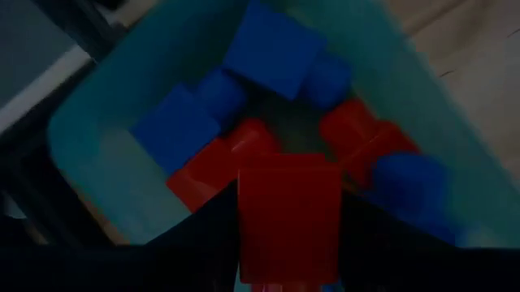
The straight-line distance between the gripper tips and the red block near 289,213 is 3.3 centimetres.
